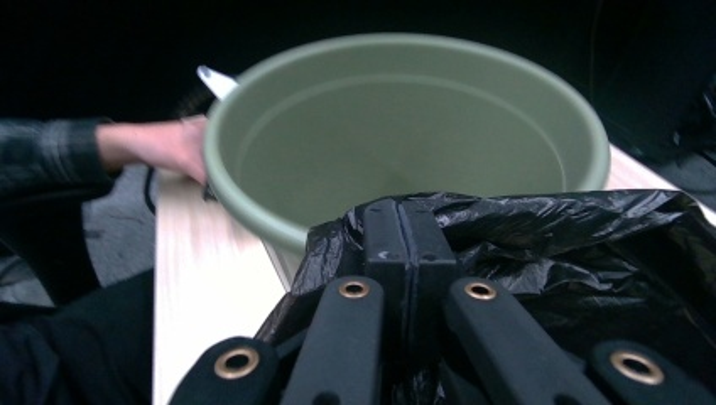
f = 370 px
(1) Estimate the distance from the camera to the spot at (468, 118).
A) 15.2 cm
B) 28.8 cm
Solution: B)
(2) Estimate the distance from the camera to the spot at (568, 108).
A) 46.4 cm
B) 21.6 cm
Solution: B)
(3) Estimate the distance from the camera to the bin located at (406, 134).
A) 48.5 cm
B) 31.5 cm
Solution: B)
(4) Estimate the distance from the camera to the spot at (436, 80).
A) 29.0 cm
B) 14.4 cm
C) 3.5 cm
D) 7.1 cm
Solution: A)
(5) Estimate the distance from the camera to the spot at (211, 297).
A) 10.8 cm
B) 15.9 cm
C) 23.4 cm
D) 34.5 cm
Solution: D)
